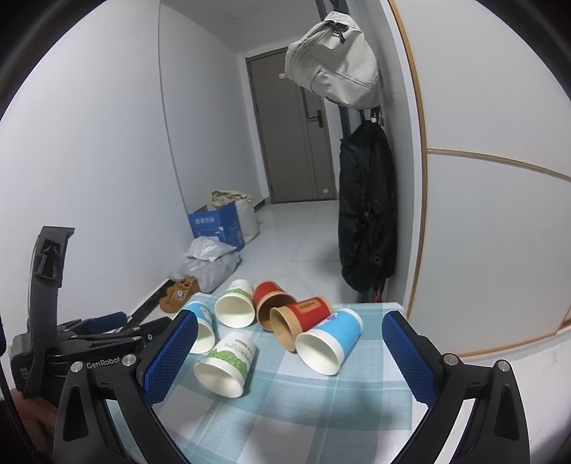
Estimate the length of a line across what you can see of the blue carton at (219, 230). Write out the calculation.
Real span ≈ 30.1 cm
Edge pixels: (200, 236), (239, 225)
Span in the image = √((239 - 200)² + (236 - 225)²) = 41 px
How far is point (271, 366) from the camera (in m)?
0.29
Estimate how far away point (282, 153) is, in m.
2.50
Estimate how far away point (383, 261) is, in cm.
52.6
